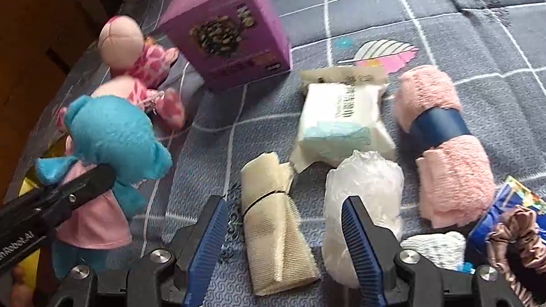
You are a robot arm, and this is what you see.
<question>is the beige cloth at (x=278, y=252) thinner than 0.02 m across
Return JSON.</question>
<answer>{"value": false}</answer>
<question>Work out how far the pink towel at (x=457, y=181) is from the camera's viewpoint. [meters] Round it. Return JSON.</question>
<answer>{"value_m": 0.14}</answer>
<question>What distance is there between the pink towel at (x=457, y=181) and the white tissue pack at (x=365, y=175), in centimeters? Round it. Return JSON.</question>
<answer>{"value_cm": 6}</answer>
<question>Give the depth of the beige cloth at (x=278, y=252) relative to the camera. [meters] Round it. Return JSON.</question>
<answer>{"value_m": 0.17}</answer>
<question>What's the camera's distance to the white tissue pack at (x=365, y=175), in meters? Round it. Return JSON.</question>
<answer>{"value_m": 0.16}</answer>
